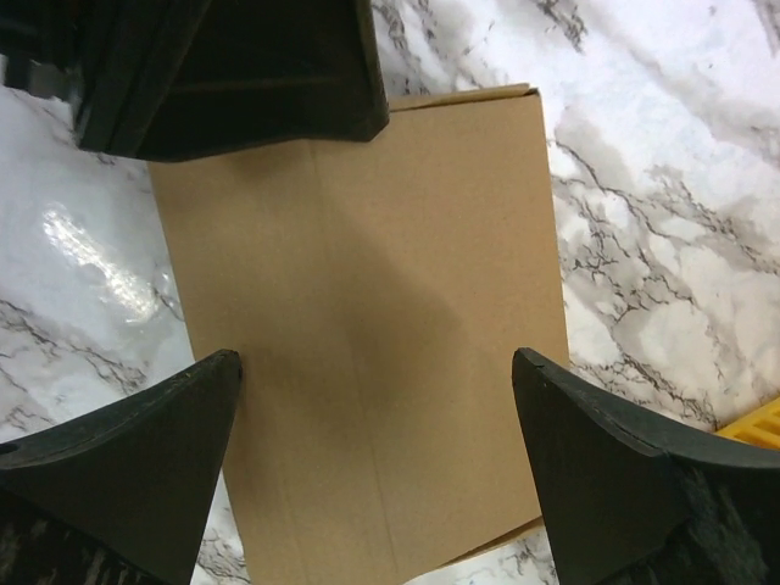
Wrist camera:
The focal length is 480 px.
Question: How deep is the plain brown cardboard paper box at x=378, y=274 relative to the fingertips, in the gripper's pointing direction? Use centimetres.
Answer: Around 3.1 cm forward.

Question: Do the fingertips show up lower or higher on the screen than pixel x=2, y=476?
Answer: In the photo, the fingertips appear higher than pixel x=2, y=476.

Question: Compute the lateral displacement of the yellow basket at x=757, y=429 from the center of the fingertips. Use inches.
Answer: Probably 8.1 in right.

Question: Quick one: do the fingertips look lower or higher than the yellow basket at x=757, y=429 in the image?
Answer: In the image, the fingertips appear higher than the yellow basket at x=757, y=429.

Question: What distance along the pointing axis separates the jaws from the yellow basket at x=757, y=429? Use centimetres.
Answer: Looks like 2.7 cm.

